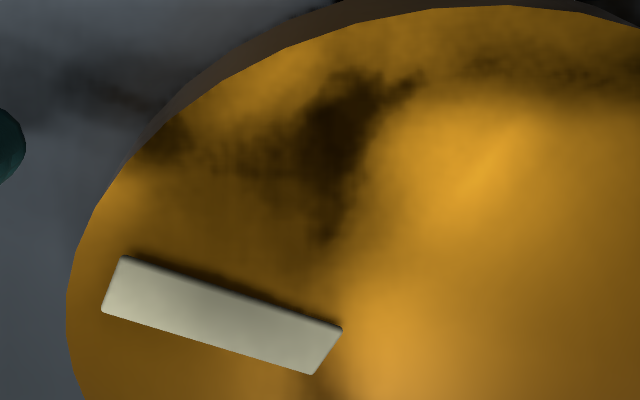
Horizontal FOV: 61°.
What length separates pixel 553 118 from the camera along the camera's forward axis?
0.13 m

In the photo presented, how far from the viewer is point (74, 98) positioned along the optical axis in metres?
0.16

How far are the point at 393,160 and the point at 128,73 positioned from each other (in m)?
0.08

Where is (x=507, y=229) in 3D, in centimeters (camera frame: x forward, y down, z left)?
(14.8, 0.8, -5.2)

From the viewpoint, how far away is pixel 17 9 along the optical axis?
5.81 inches

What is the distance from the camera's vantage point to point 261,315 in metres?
0.16

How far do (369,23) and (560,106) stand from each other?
0.05 m

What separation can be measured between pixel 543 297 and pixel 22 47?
0.17 meters

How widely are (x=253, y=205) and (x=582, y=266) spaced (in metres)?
0.10

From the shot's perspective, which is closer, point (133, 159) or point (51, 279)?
point (133, 159)

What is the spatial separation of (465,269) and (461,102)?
0.168ft

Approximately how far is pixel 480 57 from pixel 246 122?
5.7 centimetres

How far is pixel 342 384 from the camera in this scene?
179 mm

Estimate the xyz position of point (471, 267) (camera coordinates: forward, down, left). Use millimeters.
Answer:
(154, 19, -43)

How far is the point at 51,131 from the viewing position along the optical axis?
167 mm

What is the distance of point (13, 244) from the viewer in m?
0.19

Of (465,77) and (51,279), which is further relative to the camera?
(51,279)

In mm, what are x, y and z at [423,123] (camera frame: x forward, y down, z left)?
(131, -19, -25)

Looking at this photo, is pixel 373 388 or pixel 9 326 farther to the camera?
pixel 9 326

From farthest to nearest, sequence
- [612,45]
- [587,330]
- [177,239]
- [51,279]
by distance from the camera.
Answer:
[51,279] → [587,330] → [177,239] → [612,45]

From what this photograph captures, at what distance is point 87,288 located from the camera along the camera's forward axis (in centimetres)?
15.8

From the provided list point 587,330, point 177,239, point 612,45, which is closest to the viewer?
point 612,45

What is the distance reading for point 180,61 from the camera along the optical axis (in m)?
0.16
